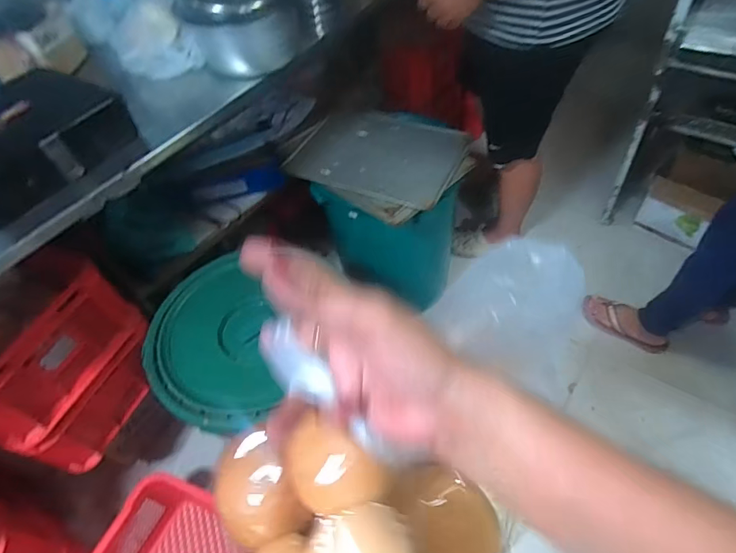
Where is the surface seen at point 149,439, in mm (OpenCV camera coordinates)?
(-628, 478, 1309)

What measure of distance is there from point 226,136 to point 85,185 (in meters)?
0.778

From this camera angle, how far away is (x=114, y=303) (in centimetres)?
102.7

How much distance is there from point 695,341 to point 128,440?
5.614 feet

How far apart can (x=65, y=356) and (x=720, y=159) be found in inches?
79.36

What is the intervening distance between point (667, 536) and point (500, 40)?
46.66 inches

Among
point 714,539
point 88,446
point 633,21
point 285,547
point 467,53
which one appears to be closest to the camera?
point 714,539

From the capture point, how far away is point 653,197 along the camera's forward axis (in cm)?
162.6

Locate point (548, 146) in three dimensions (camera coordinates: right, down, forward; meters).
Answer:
(0.948, -0.663, 2.379)

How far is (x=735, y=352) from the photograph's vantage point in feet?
4.409

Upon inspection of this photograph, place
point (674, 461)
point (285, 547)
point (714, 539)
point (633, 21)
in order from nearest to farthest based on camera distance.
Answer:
point (714, 539) → point (285, 547) → point (674, 461) → point (633, 21)

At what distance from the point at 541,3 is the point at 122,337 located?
118.5cm

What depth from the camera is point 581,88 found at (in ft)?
7.292

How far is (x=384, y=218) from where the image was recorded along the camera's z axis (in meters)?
1.135

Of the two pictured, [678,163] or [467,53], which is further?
[678,163]

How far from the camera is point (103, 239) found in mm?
1210

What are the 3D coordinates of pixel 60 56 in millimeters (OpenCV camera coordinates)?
(-677, -478, 1081)

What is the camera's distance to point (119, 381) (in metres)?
1.060

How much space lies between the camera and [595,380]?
1.311m

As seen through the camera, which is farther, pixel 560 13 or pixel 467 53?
pixel 467 53

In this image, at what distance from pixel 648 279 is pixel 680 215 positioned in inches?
10.64

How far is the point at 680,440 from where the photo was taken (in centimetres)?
120.1

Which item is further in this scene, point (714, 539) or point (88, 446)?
point (88, 446)
